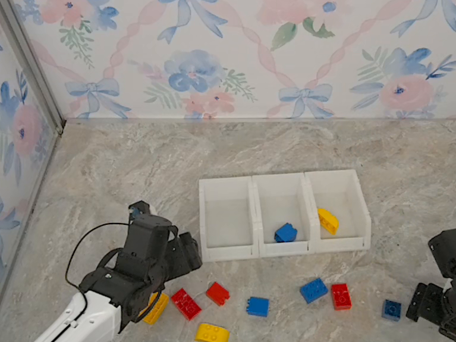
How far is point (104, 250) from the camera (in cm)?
98.3
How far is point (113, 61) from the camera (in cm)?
112.2
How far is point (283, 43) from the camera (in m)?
1.084
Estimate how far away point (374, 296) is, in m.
0.921
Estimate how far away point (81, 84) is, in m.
1.182
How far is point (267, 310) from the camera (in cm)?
90.9
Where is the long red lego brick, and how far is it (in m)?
(187, 305), 0.886 m
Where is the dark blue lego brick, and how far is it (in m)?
(392, 310), 0.883 m
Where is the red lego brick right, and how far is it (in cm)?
(340, 292), 91.2 cm
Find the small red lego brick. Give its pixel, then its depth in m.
(215, 291), 0.921 m
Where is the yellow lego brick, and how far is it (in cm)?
(219, 335), 85.8 cm
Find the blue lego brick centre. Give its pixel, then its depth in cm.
(255, 306), 90.8 cm
